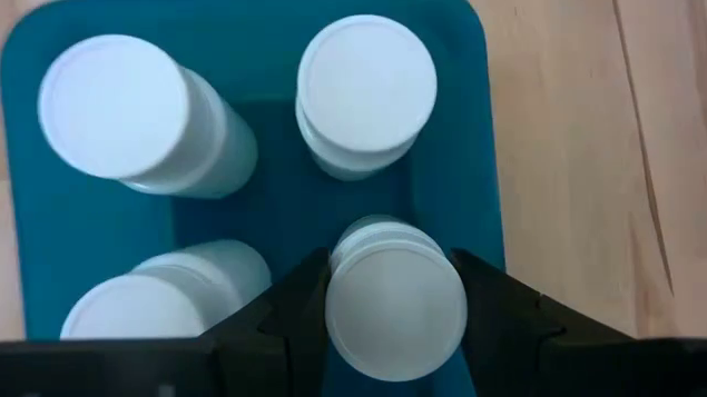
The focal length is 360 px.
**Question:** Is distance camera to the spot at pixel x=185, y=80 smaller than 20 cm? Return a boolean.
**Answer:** true

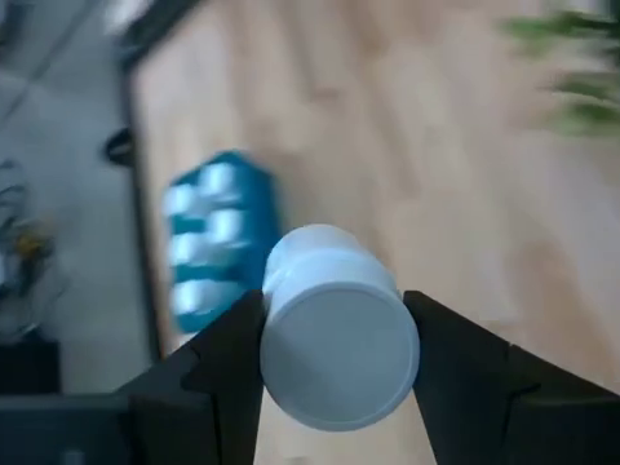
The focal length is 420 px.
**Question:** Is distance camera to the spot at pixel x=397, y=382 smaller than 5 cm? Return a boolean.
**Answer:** false

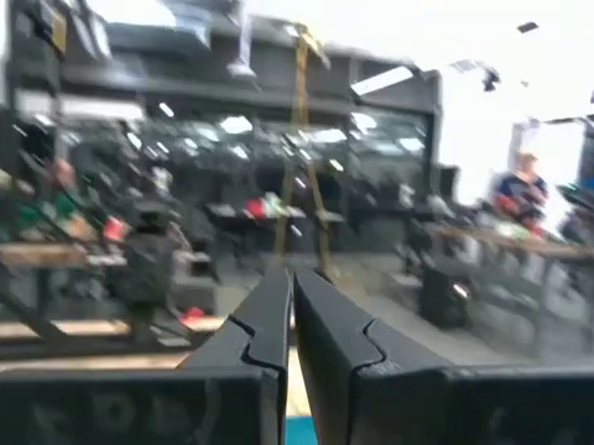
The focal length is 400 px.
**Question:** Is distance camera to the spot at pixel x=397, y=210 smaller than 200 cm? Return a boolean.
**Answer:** false

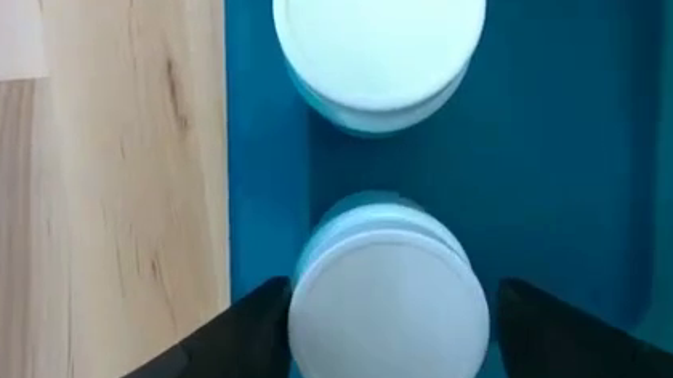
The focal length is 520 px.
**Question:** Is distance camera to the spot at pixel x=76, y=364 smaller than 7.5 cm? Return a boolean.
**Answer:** false

